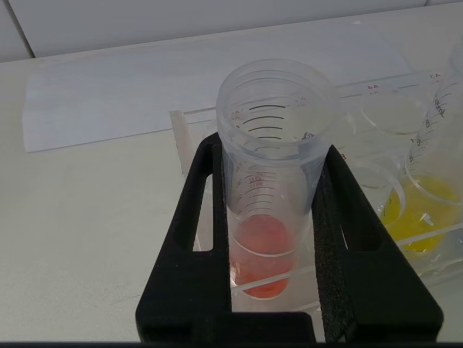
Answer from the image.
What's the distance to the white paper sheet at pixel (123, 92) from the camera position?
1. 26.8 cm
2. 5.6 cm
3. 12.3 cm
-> 1
